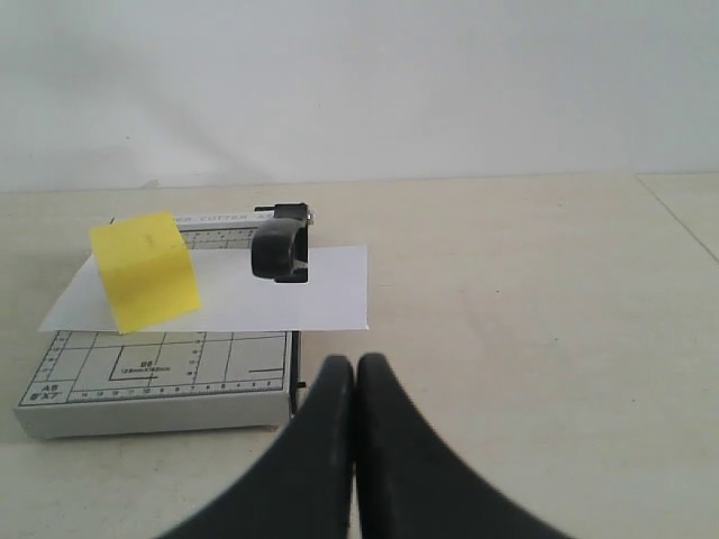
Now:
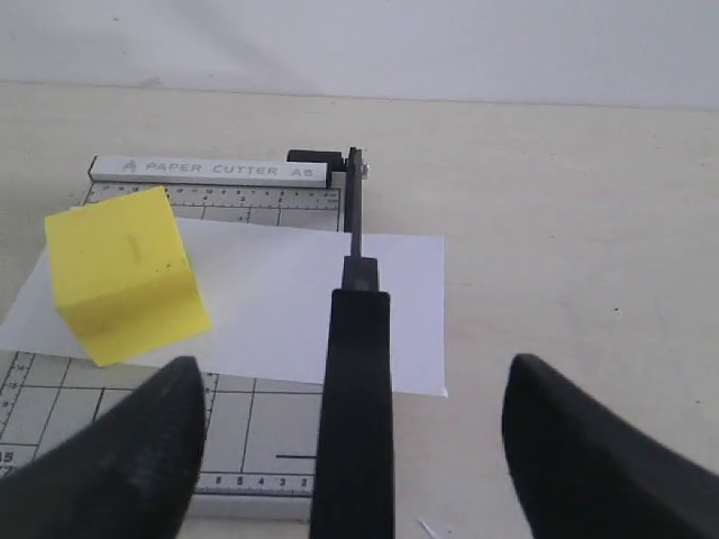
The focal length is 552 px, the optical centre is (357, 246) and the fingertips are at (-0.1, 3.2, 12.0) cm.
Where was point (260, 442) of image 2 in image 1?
[236, 365]
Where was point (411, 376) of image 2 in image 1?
[341, 321]
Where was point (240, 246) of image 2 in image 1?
[221, 262]
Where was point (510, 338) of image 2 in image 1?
[419, 308]
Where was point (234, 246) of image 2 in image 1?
[216, 262]
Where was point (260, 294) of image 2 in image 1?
[235, 286]
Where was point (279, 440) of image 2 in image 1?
[250, 363]
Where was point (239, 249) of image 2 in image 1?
[220, 264]
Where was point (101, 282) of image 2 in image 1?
[128, 257]
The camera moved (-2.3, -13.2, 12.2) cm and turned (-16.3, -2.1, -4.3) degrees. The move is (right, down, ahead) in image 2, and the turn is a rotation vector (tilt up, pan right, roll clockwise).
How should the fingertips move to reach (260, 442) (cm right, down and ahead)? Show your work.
Match in image 1: (236, 365)
Lens distortion: small
With the camera's turn undone = (236, 365) rotated by (16.3, 2.1, 4.3) degrees = (257, 198)
Disparity in y = 198 - 442 = -244 px
Pixels from centre = 198 - 246 = -48 px
Depth = (focal length * move down - pixels from centre * move ahead) / disparity = (552 * (-13.2) - (-48) * 12.2) / (-244) = (-7286.4 - (-585.6)) / (-244) = -6700.8 / (-244) = 27.5 cm
Right of the camera = (x - centre x) * depth / focal length = (260 - 357) * 27.5 / 552 = -4.8 cm
Down from the camera = (y - centre y) * depth / focal length = (442 - 246) * 27.5 / 552 = 9.8 cm
Offset = (right, down, depth) - fingertips = (-4.8, 9.8, 27.5) - (-0.1, 3.2, 12.0) = (-4.7, 6.6, 15.5) cm
Would closing now pinch that exact spot? no
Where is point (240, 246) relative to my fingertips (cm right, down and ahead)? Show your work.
Match in image 1: (221, 262)
Lens distortion: small
With the camera's turn undone = (221, 262) rotated by (16.3, 2.1, 4.3) degrees = (243, 93)
Disparity in y = 93 - 246 = -153 px
Pixels from centre = 93 - 246 = -153 px
Depth = (focal length * move down - pixels from centre * move ahead) / disparity = (552 * (-13.2) - (-153) * 12.2) / (-153) = (-7286.4 - (-1866.6)) / (-153) = -5419.8 / (-153) = 35.4 cm
Right of the camera = (x - centre x) * depth / focal length = (240 - 357) * 35.4 / 552 = -7.5 cm
Down from the camera = (y - centre y) * depth / focal length = (246 - 246) * 35.4 / 552 = 0.0 cm
Offset = (right, down, depth) - fingertips = (-7.5, 0.0, 35.4) - (-0.1, 3.2, 12.0) = (-7.4, -3.2, 23.4) cm
Would closing now pinch that exact spot? no
